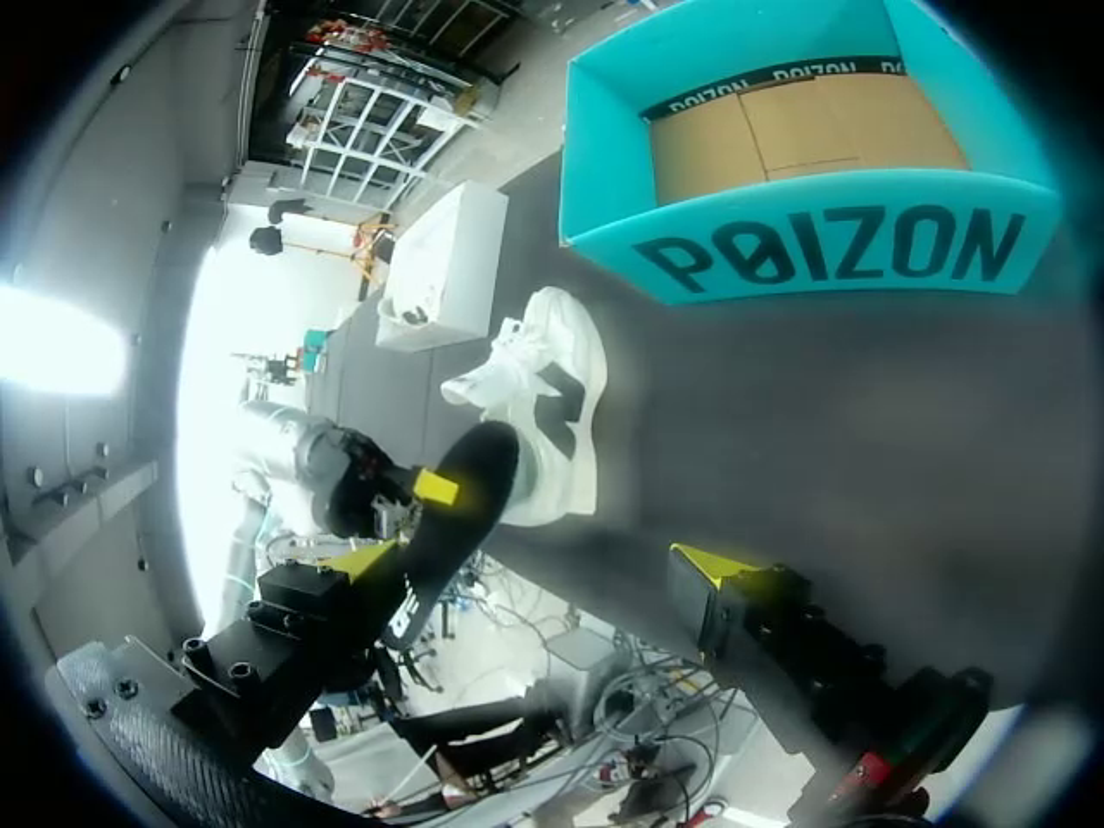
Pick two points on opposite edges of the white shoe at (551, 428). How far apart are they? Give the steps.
Physical span ≈ 24.3 cm
Edge pixels: (502, 325), (591, 512)
Apparent span = √((591 − 502)² + (512 − 325)²) = 207 px
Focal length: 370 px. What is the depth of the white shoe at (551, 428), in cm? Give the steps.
Depth = focal length × physical span / apparent span = 370 × 24.3 / 207 = 43.4 cm
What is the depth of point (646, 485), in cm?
37.1
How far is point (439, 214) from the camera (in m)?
0.666
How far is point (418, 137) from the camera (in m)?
3.219
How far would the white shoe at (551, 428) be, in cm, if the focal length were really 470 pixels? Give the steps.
Depth = focal length × physical span / apparent span = 470 × 24.3 / 207 = 55.2 cm
